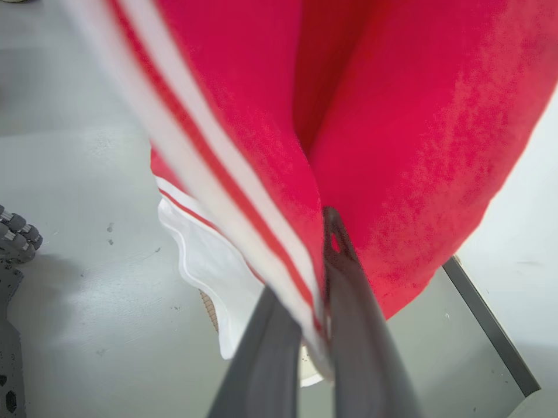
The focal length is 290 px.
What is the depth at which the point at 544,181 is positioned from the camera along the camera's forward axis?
1.446 ft

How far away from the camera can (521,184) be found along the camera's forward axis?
1.575 feet

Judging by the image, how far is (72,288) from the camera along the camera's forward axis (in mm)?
492

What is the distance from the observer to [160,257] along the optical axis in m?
0.555

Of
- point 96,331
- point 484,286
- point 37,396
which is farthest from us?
point 484,286

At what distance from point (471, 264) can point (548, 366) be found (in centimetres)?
21.9

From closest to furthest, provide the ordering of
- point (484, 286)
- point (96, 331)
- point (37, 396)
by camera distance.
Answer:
point (37, 396) < point (96, 331) < point (484, 286)

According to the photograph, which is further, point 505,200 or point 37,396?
point 505,200

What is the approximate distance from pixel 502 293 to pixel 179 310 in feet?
2.034

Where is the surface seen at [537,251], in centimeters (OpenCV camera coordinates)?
(45.4, 7.5, 46.1)

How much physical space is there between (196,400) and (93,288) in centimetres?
25.1

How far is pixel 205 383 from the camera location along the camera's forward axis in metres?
0.470

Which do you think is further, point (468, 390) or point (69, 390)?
point (468, 390)

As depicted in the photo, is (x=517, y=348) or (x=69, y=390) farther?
(x=517, y=348)

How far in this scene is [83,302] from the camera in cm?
49.2

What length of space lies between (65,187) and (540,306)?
2.869 feet

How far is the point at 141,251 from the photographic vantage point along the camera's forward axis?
0.543m

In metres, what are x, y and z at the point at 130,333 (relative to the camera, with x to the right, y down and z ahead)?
(-0.243, 0.205, 0.492)

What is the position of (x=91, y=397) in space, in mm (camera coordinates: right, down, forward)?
(-276, 278, 437)

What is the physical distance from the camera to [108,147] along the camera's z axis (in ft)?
1.946

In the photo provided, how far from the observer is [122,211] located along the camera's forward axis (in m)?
0.543

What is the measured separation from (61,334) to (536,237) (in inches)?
31.47

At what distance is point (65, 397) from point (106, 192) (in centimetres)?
32.9
